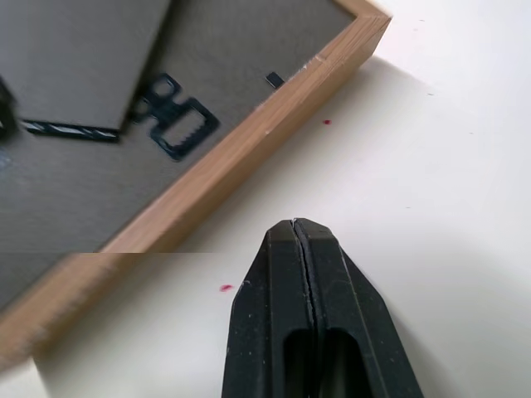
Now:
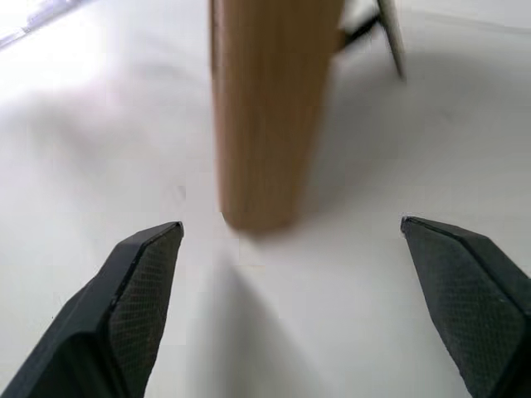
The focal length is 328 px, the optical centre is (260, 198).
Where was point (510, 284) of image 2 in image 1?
on the gripper
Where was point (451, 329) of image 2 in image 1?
on the gripper
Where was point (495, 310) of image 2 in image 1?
on the gripper
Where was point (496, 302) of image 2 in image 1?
on the gripper
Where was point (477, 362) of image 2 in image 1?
on the gripper
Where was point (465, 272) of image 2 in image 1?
on the gripper
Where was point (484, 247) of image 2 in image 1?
on the gripper
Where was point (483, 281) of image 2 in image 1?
on the gripper
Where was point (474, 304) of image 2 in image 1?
on the gripper
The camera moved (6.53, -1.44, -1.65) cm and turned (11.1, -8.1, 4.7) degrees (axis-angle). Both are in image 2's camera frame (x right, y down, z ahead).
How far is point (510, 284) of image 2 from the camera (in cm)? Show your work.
In image 1: it moves with the camera, so can't triangulate
Estimated depth ≈ 6.1 cm
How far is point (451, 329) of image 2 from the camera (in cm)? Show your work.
In image 1: it moves with the camera, so can't triangulate
Estimated depth ≈ 7.7 cm
